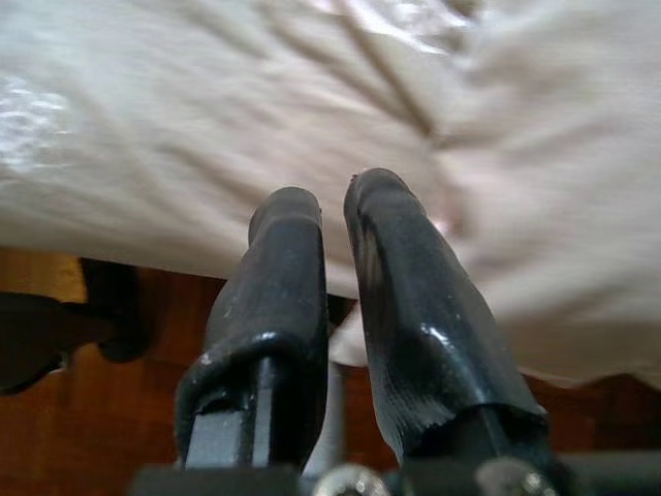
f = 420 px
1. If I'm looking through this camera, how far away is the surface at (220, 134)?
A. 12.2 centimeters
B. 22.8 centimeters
B. 22.8 centimeters
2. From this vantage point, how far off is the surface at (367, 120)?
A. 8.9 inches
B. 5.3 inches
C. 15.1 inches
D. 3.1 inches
A. 8.9 inches
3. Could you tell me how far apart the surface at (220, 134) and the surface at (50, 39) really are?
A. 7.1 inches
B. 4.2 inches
B. 4.2 inches
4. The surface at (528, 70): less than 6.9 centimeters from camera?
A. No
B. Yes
A. No
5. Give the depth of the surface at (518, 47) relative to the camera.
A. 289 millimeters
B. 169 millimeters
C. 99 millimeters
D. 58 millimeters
B. 169 millimeters
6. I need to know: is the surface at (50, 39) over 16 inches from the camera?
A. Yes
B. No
B. No
